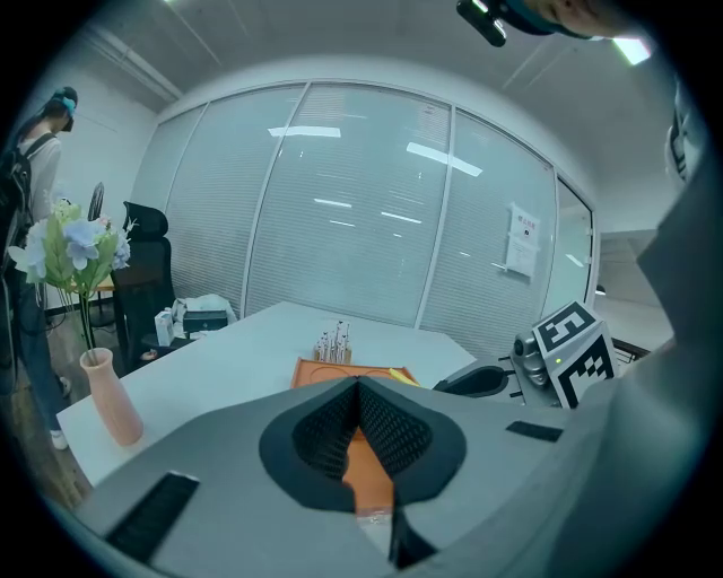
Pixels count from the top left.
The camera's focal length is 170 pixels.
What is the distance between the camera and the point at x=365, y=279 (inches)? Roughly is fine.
38

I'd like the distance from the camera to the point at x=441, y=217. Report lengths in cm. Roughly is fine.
92

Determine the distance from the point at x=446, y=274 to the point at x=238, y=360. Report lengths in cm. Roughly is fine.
106

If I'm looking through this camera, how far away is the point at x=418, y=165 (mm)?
884

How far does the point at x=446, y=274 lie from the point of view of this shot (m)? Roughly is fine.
0.97

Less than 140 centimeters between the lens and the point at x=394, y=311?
Yes

